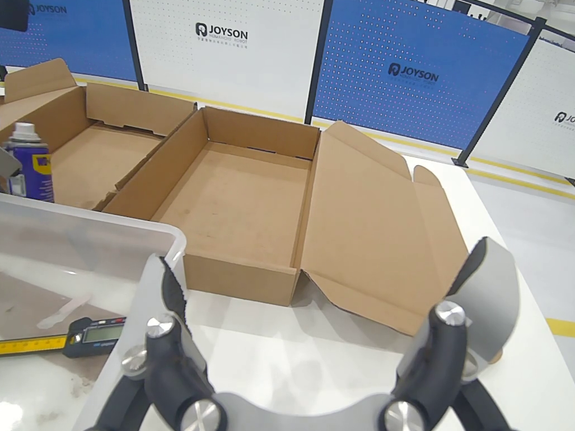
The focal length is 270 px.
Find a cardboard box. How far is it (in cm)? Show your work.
Location: (267, 200)
Opposite edges: (131, 177), (464, 246)
Apparent size = √((464 - 131)² + (246 - 177)²) = 340 px
Actual size ≈ 47.6 cm
Depth = focal length × actual size / apparent size = 270 × 47.6 / 340 = 37.8 cm
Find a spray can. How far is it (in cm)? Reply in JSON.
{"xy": [28, 178], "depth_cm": 26.1}
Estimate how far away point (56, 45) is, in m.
2.140
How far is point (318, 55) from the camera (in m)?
2.024
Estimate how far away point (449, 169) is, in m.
0.586
